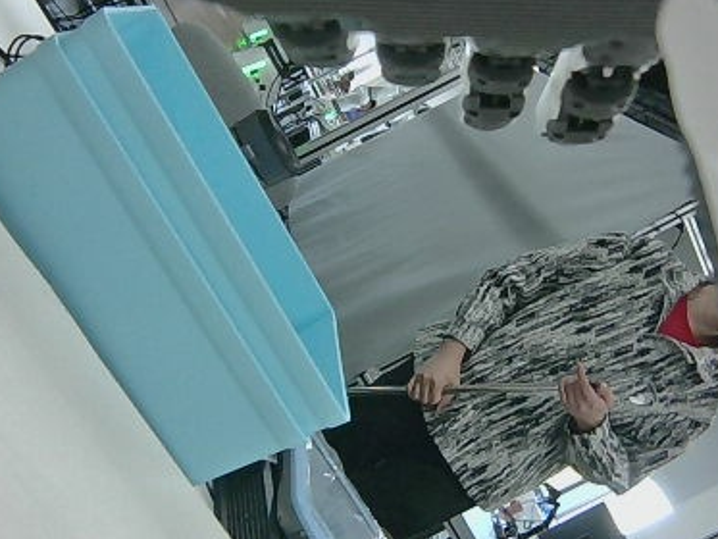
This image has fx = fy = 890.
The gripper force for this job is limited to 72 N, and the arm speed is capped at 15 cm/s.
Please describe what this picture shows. A tilted view of an indoor workspace shows a light blue open container at the left, a person in a black-and-white patterned top holding a thin rod at the right, and grey mechanical parts along the top edge.
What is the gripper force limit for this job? 72 N
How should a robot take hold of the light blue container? It should grip the container firmly by its rim or walls and keep it steady while lifting.
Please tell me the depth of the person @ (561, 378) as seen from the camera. 185.7 cm
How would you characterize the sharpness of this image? Slightly soft and grainy
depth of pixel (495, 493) 183.2 cm
